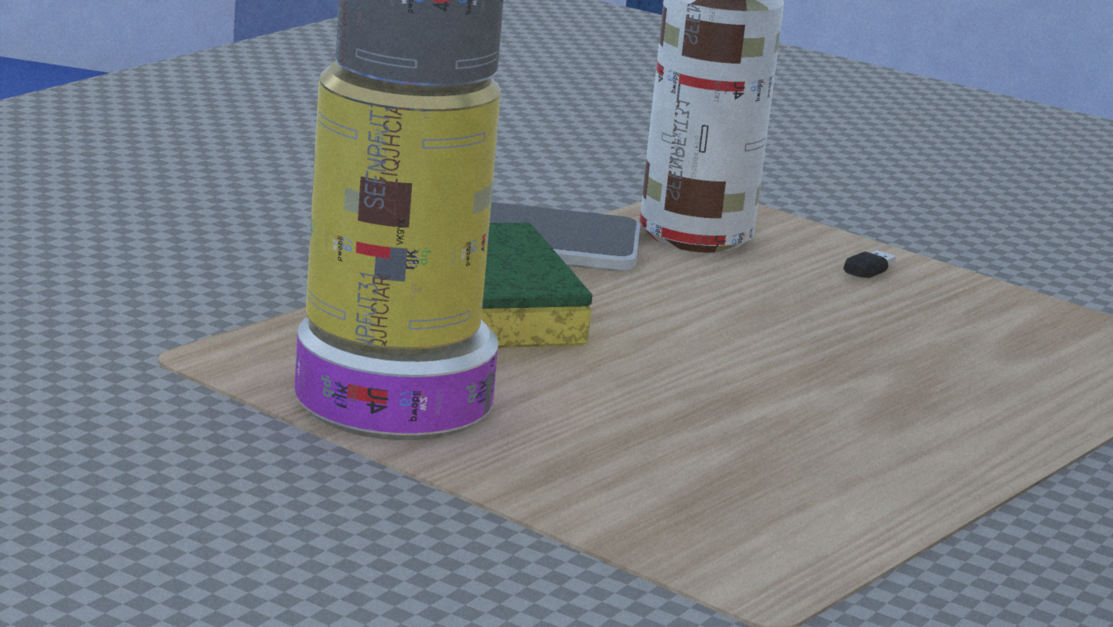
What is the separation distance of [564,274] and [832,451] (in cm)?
17.1

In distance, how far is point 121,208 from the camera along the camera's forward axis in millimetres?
1212

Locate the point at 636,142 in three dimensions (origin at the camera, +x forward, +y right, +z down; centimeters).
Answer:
(141.2, 4.8, -10.3)

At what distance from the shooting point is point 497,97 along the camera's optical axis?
3.103 feet

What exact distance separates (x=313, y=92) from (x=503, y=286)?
16.33 inches

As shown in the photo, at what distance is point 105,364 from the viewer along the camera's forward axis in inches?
40.02

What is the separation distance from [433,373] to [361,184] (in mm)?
84

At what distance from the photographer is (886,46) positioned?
3.849 m

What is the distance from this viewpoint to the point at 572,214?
1.239 metres

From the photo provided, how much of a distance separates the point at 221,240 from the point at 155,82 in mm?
291

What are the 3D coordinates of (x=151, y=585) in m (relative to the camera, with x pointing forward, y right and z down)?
(0.833, -0.144, 0.097)

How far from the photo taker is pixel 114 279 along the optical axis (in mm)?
1115

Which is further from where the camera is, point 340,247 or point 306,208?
point 306,208

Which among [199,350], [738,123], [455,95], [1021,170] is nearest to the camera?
[455,95]

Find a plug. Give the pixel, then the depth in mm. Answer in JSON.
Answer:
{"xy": [869, 263], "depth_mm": 1208}

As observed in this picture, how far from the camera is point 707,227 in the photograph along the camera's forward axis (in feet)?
3.987

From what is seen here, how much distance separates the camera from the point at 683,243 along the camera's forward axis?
122.0 cm

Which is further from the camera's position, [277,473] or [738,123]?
[738,123]
